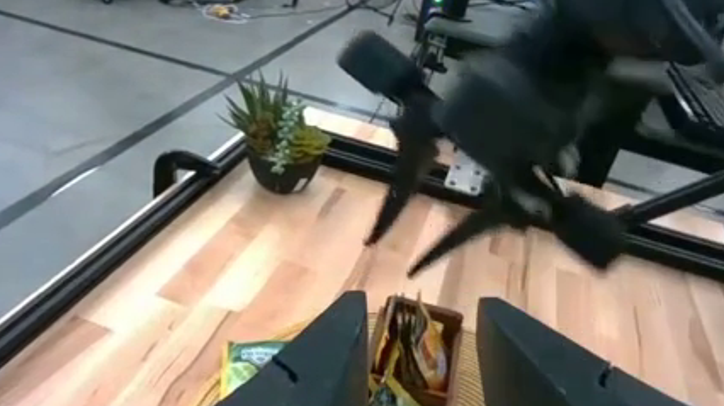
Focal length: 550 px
> Please report the distance between the lens and the spot at (53, 400). I need it in cm.
43 cm
> How much distance separates the camera from the spot at (361, 327)? I need it in cm.
9 cm
> What's the spatial distance between the spot at (53, 400) and the spot at (361, 327)? I need it in cm.
44 cm
> Let me know whether the spot at (186, 12) is farther from the camera than 300 cm. Return a boolean.
true
